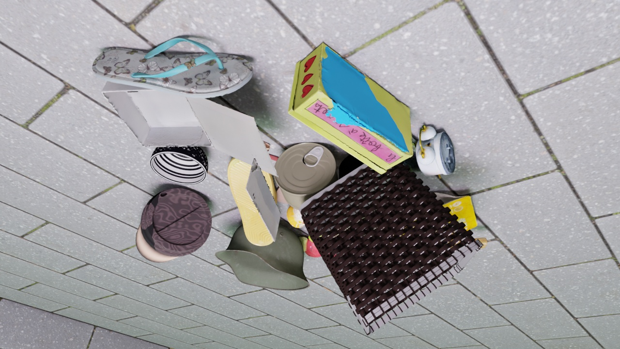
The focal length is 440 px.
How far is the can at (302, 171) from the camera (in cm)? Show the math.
Edge pixels: (279, 190), (329, 149)
Real size ≈ 13.4 cm
Size in pixels = sqrt((329 - 279)^2 + (190 - 149)^2) = 65 px
Distance = focal length * real size / size in pixels = 440 * 13.4 / 65 = 90.7 cm
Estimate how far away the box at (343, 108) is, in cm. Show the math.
Edge pixels: (295, 66), (412, 155)
Real size ≈ 24.8 cm
Size in pixels = sqrt((412 - 295)^2 + (155 - 66)^2) = 147 px
Distance = focal length * real size / size in pixels = 440 * 24.8 / 147 = 74.2 cm
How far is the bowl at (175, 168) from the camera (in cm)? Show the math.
Edge pixels: (150, 165), (208, 165)
Real size ≈ 12.6 cm
Size in pixels = 208 - 150 = 58 px
Distance = focal length * real size / size in pixels = 440 * 12.6 / 58 = 95.6 cm
